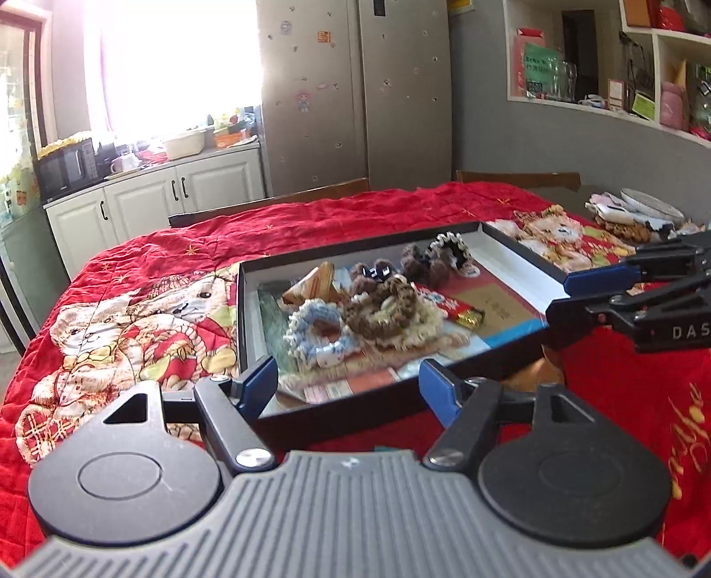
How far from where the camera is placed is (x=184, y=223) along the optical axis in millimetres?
643

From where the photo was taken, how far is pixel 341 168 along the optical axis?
1.427 m

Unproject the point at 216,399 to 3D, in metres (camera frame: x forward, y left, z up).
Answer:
(0.086, 0.040, -0.034)

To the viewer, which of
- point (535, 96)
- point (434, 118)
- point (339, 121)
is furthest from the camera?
point (434, 118)

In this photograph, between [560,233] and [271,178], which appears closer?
[560,233]

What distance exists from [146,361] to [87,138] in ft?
5.766

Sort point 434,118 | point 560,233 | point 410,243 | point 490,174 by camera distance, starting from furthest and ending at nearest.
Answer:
point 434,118 > point 490,174 > point 560,233 > point 410,243

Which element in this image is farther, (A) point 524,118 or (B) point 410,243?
(A) point 524,118

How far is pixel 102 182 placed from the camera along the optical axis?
1357 millimetres

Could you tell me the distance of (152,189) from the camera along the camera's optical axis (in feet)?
4.889

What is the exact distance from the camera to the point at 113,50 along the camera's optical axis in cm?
132.6

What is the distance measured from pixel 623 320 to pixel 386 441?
16.5cm

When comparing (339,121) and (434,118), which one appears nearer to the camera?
(339,121)

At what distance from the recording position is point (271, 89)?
1169 mm

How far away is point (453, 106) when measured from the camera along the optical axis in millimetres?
1515

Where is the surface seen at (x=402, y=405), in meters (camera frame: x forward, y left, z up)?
(0.210, -0.034, -0.082)

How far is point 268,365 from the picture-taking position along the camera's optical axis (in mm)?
130

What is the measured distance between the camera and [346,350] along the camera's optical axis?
0.260 meters

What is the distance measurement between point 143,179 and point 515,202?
1.718 meters

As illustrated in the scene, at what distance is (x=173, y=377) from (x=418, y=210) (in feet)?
1.570

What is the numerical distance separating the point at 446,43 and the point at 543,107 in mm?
621

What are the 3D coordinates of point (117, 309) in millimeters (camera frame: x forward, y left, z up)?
(351, 306, -35)

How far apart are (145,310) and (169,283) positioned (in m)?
0.059
